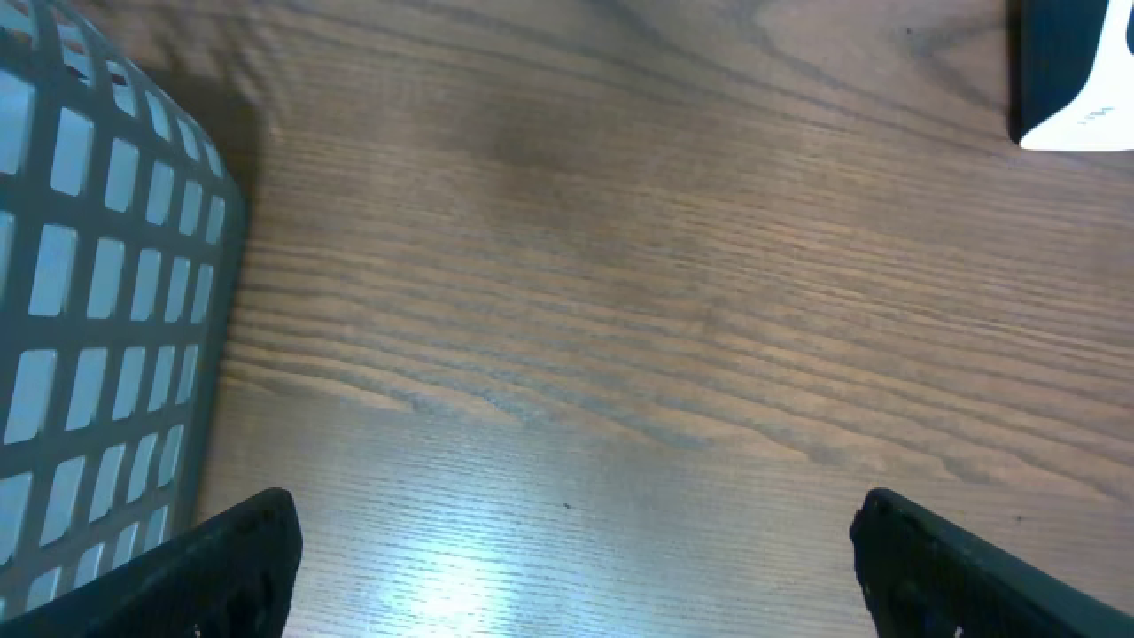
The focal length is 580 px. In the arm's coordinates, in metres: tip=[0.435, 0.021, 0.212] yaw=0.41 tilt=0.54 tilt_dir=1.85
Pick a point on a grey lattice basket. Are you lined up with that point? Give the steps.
Grey lattice basket: at (119, 201)
Going straight down, the gripper lands at: (537, 414)
Offset right in the picture ≈ -0.142 m
Offset up in the picture ≈ 0.080 m
Picture right, in the arm's axes = (cos(yaw), sin(yaw)) = (cos(0.41), sin(0.41)) = (0.917, 0.399)
Picture up, in the arm's axes = (-sin(yaw), cos(yaw)) = (-0.399, 0.917)
Move = offset right × picture right + offset up × picture up = -0.142 × (0.917, 0.399) + 0.080 × (-0.399, 0.917) = (-0.162, 0.017) m
Target = tip + move = (0.435, 0.021) + (-0.162, 0.017) = (0.273, 0.038) m
Distance to move = √((-0.162)² + 0.017²) = 0.163 m
Lined up (within 0.02 m)? 0.163 ≥ 0.02, so no
